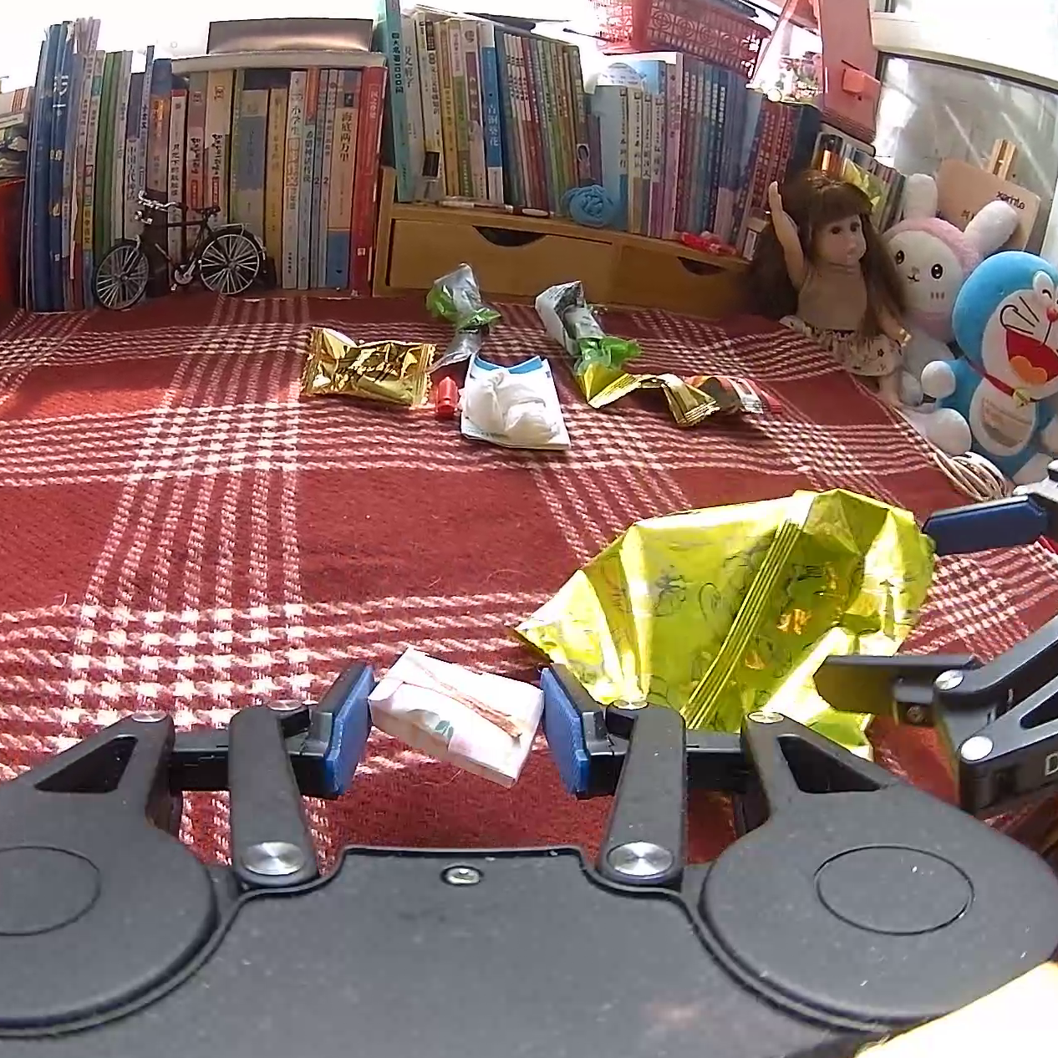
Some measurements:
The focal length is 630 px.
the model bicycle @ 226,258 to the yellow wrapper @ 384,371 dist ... 0.308m
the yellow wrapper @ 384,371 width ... 0.032m
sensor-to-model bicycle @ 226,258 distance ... 0.530m
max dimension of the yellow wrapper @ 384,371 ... 0.072m
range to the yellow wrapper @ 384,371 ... 0.346m
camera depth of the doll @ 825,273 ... 0.564m
